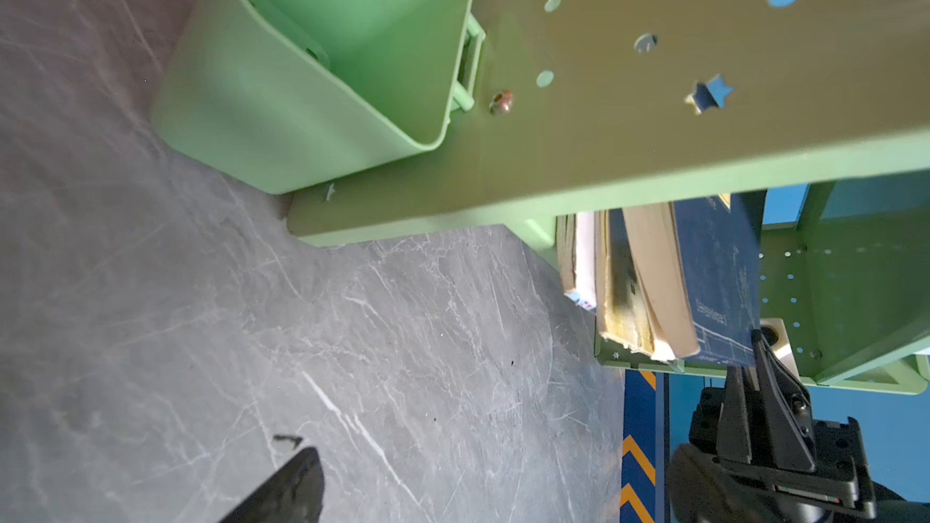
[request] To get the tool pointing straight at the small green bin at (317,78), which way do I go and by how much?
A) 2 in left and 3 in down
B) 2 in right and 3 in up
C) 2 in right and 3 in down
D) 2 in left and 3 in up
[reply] D
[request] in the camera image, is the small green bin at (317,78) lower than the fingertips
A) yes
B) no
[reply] B
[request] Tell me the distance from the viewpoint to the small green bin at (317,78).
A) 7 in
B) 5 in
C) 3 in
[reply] C
